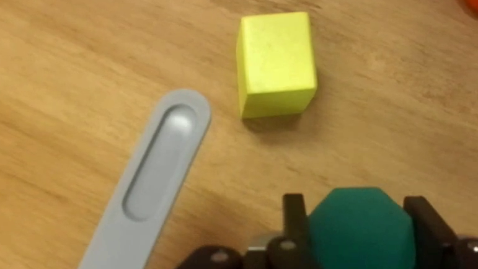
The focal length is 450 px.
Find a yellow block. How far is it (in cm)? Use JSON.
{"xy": [276, 66], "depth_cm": 17.9}
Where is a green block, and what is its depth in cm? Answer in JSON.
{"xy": [361, 225], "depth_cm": 15.5}
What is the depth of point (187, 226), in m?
0.197
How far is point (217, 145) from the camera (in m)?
0.204
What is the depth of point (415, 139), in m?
0.201
